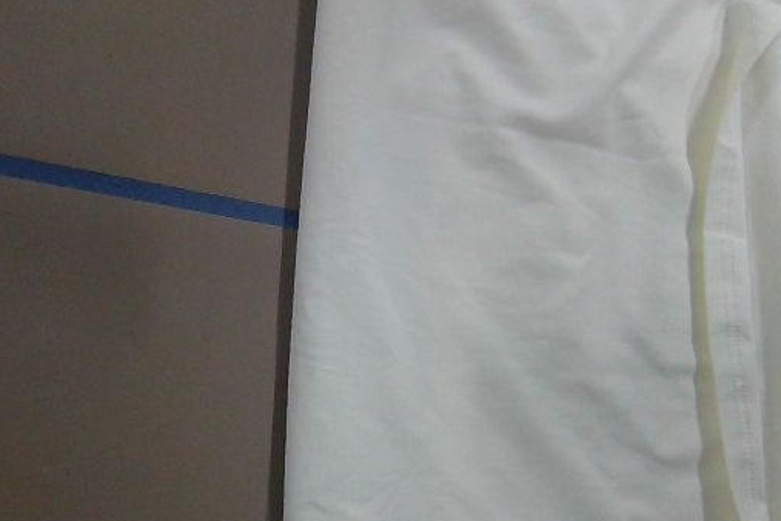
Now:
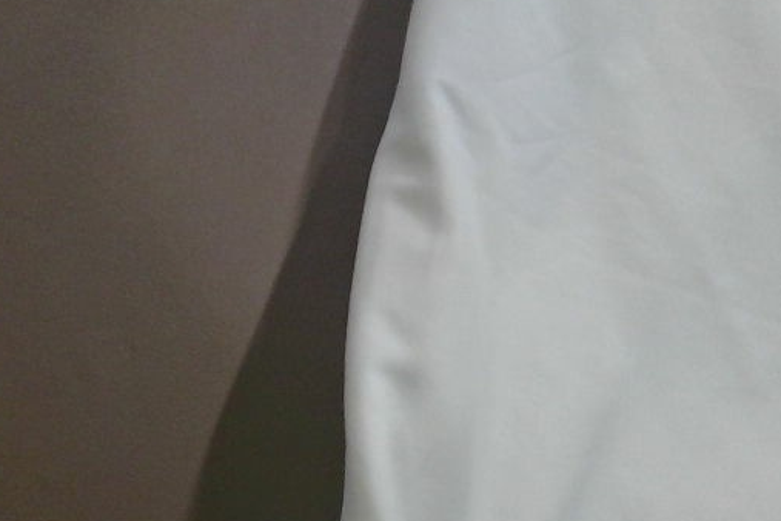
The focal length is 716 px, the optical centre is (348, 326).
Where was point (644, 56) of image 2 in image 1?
[431, 414]
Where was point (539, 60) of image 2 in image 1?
[375, 441]
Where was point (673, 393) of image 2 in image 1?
out of view
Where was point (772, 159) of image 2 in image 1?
[517, 443]
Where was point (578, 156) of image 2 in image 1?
[410, 486]
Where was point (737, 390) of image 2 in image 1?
out of view
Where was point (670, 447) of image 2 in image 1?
out of view
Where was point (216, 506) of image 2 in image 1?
out of view
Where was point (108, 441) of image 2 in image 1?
out of view
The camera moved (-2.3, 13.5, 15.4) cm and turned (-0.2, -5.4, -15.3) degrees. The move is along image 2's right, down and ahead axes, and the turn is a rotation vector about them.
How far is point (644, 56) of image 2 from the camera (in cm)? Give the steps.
In image 1: (431, 414)
Lens distortion: small
Corrected for the turn = (431, 414) rotated by (0.2, 5.4, 15.3) degrees = (473, 441)
Disparity in y = 441 - 56 = 385 px
Pixels from centre = 441 - 326 = 115 px
Depth = (focal length * move down - pixels from centre * move ahead) / disparity = (716 * 13.5 - 115 * 15.4) / 385 = (9666 - 1771) / 385 = 7895 / 385 = 20.5 cm
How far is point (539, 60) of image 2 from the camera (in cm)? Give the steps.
In image 1: (375, 441)
Lens distortion: small
Corrected for the turn = (375, 441) rotated by (0.2, 5.4, 15.3) degrees = (411, 451)
Disparity in y = 451 - 60 = 391 px
Pixels from centre = 451 - 326 = 125 px
Depth = (focal length * move down - pixels from centre * move ahead) / disparity = (716 * 13.5 - 125 * 15.4) / 391 = (9666 - 1925) / 391 = 7741 / 391 = 19.8 cm
